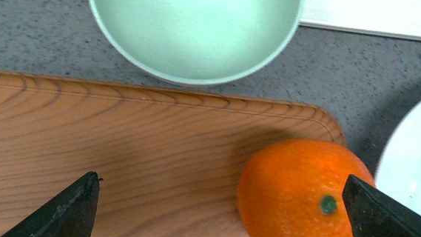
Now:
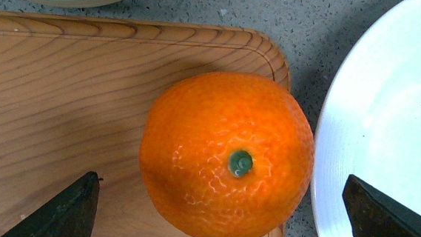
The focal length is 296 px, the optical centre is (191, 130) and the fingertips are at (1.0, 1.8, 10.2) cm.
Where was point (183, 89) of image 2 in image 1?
[283, 150]
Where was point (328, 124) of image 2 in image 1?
[382, 184]
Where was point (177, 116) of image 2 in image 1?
[281, 168]
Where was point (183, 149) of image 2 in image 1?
[287, 192]
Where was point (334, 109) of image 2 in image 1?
[386, 172]
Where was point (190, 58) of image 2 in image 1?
[268, 126]
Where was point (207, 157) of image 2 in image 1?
[304, 198]
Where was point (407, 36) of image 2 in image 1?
out of view
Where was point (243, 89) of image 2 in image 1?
[327, 152]
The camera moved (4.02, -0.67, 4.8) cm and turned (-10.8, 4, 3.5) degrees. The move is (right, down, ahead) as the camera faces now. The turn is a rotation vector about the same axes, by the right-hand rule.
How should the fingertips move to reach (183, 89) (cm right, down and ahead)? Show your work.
Same point in image 1: (283, 150)
Lens distortion: small
Corrected for the turn = (283, 150) rotated by (10.8, -4, -3.5) degrees = (261, 89)
Shift in x = 261 - 183 = 78 px
Pixels from centre = 261 - 191 = 70 px
Depth = (focal length * move right - pixels from centre * move ahead) / shift = (296 * 4.02 - 70 * 4.8) / 78 = (1189.92 - 336) / 78 = 853.92 / 78 = 10.9 cm
Right of the camera = (x - centre x) * depth / focal length = (183 - 191) * 10.9 / 296 = -0.3 cm
Down from the camera = (y - centre y) * depth / focal length = (89 - 130) * 10.9 / 296 = -1.5 cm
Offset = (right, down, depth) - fingertips = (-0.3, -1.5, 10.9) - (1.0, 1.8, 10.2) = (-1.3, -3.3, 0.7) cm
Between the fingers? no
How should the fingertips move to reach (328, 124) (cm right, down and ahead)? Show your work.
Same point in image 1: (382, 184)
Lens distortion: small
Corrected for the turn = (382, 184) rotated by (10.8, -4, -3.5) degrees = (353, 116)
Shift in x = 353 - 328 = 25 px
Pixels from centre = 353 - 191 = 162 px
Depth = (focal length * move right - pixels from centre * move ahead) / shift = (296 * 4.02 - 162 * 4.8) / 25 = (1189.92 - 777.6) / 25 = 412.32 / 25 = 16.5 cm
Right of the camera = (x - centre x) * depth / focal length = (328 - 191) * 16.5 / 296 = 7.6 cm
Down from the camera = (y - centre y) * depth / focal length = (124 - 130) * 16.5 / 296 = -0.3 cm
Offset = (right, down, depth) - fingertips = (7.6, -0.3, 16.5) - (1.0, 1.8, 10.2) = (6.6, -2.1, 6.3) cm
Between the fingers? no
